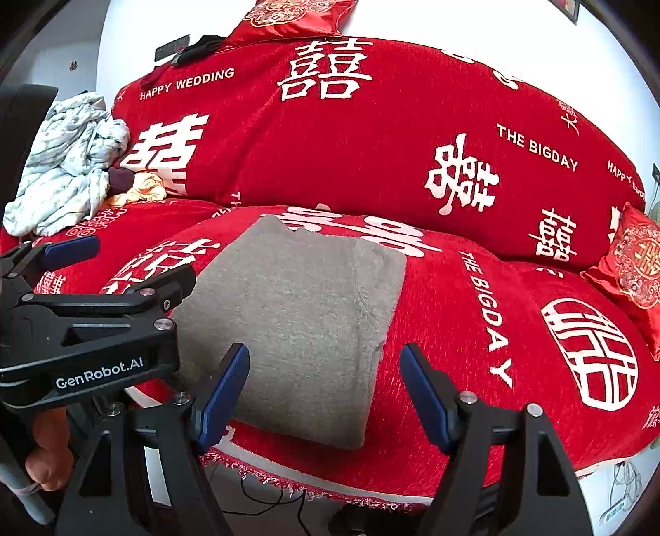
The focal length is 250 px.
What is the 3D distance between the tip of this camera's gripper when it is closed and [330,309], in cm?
9.7

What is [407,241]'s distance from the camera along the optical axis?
0.479 metres

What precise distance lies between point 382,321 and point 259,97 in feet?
2.239

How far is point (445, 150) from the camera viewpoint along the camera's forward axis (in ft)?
1.603

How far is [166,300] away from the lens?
102 mm

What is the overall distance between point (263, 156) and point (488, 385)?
2.168 feet

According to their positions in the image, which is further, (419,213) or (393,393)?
(419,213)

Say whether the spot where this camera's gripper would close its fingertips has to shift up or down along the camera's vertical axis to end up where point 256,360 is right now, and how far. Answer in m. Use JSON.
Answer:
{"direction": "down", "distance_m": 0.025}

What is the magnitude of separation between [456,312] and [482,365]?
0.082 m

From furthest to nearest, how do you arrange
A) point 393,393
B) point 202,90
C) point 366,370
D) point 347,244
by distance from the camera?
point 202,90 > point 347,244 > point 393,393 > point 366,370

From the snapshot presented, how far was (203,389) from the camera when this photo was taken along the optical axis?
0.264 feet

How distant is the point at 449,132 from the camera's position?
1.559ft

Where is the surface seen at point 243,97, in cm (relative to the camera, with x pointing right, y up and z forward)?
(-23.2, 53.3, 56.6)

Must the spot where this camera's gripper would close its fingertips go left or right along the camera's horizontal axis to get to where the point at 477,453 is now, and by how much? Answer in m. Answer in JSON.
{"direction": "right", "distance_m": 0.043}

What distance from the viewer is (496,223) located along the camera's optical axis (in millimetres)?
514

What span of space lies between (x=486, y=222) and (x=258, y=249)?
54.1cm

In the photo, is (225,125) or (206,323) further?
(225,125)

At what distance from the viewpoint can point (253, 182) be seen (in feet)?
2.043

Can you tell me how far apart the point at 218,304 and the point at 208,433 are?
0.162m

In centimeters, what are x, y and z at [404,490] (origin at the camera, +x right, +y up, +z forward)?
(7.8, -20.3, 17.5)

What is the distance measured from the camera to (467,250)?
19.21 inches

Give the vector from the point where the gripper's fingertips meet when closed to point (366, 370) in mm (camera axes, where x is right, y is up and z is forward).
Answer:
(31, -29, 50)

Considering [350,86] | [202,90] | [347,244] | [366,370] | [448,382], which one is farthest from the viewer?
[202,90]

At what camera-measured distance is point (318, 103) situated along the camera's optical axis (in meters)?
0.516

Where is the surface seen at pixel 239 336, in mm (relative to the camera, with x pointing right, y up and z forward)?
(-69, -45, 197)

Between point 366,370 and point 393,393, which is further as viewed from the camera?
point 393,393

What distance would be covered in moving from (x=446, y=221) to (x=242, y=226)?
0.467 m
